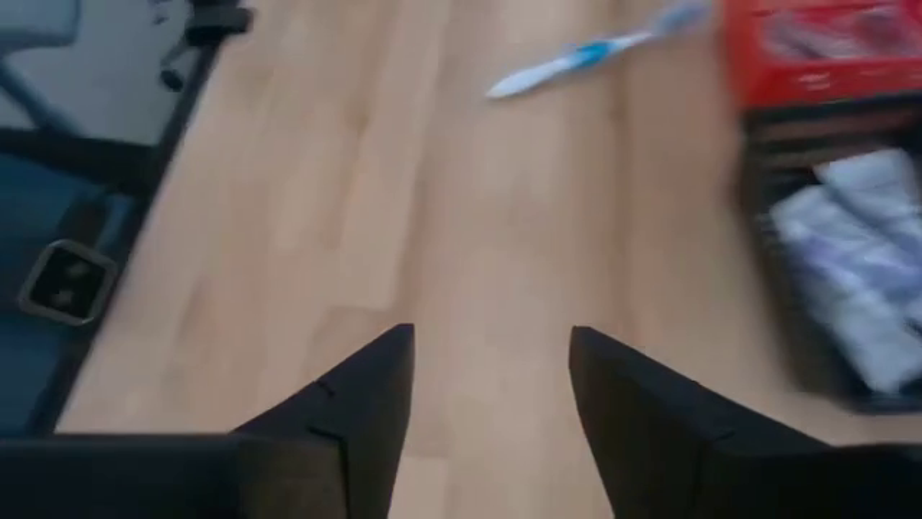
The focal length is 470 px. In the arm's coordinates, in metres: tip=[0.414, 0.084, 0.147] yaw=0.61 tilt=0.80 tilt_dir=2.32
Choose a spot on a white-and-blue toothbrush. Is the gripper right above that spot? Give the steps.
White-and-blue toothbrush: at (591, 58)
Going straight down, the gripper lands at: (519, 419)
Error right in the picture ≈ 0.064 m
Error up in the picture ≈ 0.238 m
Picture right, in the arm's axes = (cos(yaw), sin(yaw)) = (cos(0.61), sin(0.61)) = (0.820, 0.573)
Picture up, in the arm's axes = (-sin(yaw), cos(yaw)) = (-0.573, 0.820)
Move = error right × picture right + error up × picture up = 0.064 × (0.820, 0.573) + 0.238 × (-0.573, 0.820) = (-0.084, 0.232) m
Goal = tip + move = (0.414, 0.084) + (-0.084, 0.232) = (0.330, 0.316) m
Length of the move = √((-0.084)² + 0.232²) = 0.247 m
Lined up (within 0.02 m)? 0.247 ≥ 0.02, so no
